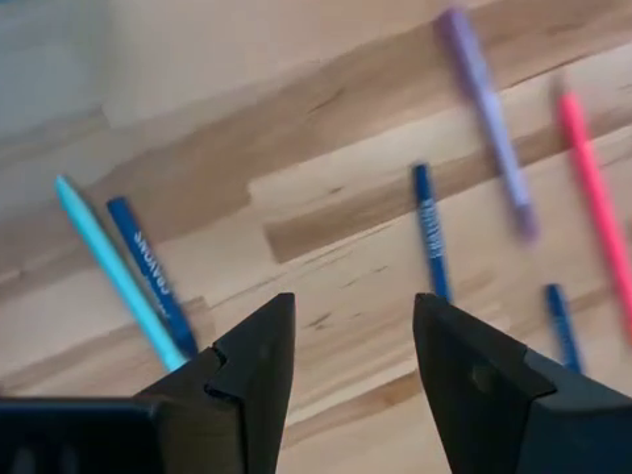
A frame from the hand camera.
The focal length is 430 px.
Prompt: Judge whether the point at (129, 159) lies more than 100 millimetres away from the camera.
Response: yep

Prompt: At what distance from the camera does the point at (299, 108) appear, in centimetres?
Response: roughly 21.2 centimetres

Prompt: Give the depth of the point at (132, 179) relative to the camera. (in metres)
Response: roughly 0.204 metres

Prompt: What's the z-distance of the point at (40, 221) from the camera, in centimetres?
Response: roughly 20.0 centimetres

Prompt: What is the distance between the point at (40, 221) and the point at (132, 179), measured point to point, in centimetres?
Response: roughly 4.7 centimetres

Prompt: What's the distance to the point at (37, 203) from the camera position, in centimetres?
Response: roughly 19.9 centimetres

